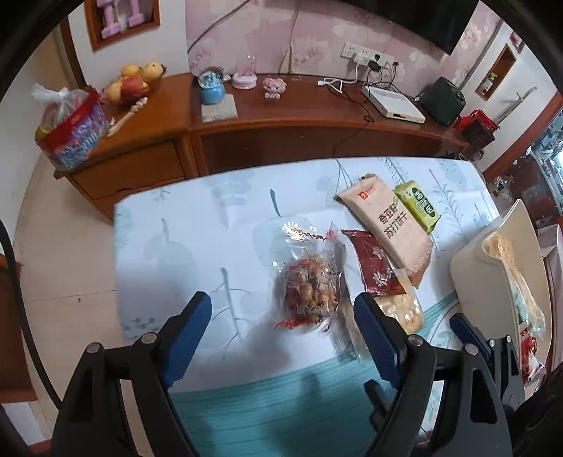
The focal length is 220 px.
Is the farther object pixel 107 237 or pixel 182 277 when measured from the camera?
pixel 107 237

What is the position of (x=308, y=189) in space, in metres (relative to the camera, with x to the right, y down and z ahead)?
(0.031, -0.053, 0.228)

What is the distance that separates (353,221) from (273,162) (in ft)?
2.624

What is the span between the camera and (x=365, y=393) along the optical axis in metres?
0.155

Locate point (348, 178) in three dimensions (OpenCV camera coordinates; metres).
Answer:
(0.082, -0.071, 0.243)

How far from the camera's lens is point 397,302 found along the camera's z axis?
0.164 m

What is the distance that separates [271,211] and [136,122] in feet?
1.923

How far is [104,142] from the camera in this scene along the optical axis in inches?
16.91

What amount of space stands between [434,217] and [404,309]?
135 millimetres

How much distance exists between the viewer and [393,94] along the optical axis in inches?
34.92

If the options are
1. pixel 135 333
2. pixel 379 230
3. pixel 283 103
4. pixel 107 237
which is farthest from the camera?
pixel 107 237

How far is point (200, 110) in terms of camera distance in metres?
0.669

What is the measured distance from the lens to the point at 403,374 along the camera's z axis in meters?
0.058

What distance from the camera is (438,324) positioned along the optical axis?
0.619ft

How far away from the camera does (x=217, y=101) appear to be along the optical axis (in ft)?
2.249

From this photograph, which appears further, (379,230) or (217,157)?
(217,157)

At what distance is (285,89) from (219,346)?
96.6cm

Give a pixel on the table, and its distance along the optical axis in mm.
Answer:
(169, 225), 192 mm
